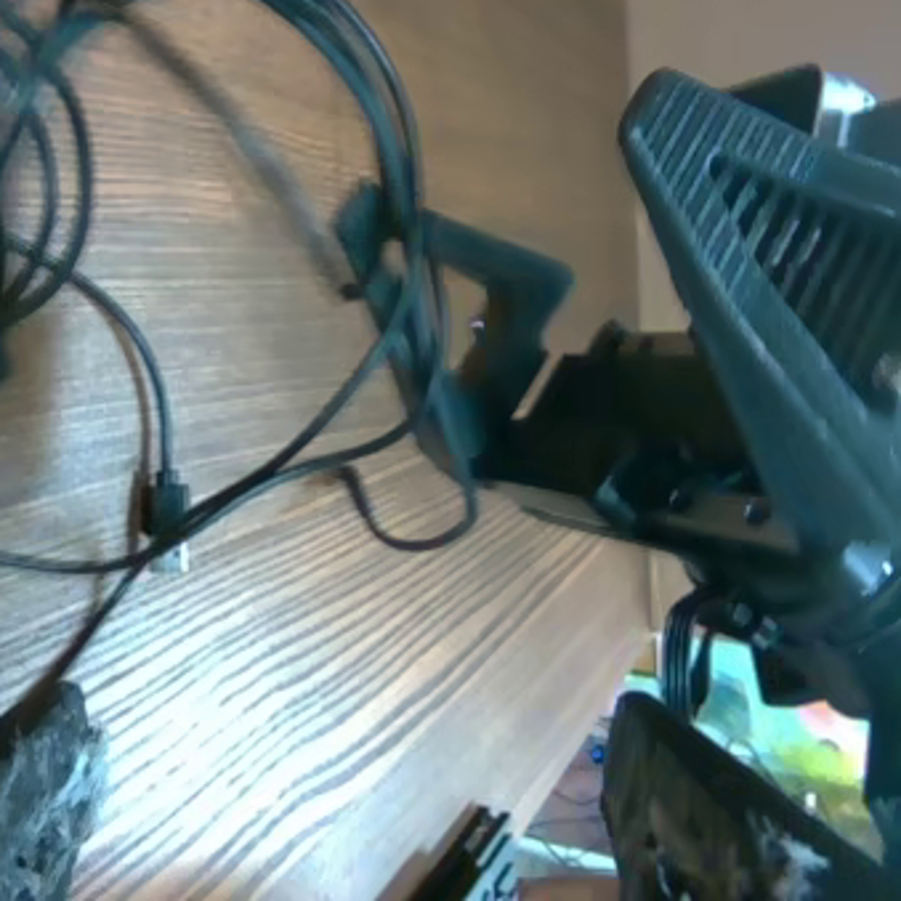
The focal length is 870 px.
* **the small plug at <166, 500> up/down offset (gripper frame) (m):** 0.079 down
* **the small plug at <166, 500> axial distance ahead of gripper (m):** 0.180
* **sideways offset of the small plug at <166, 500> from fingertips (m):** 0.066 to the left
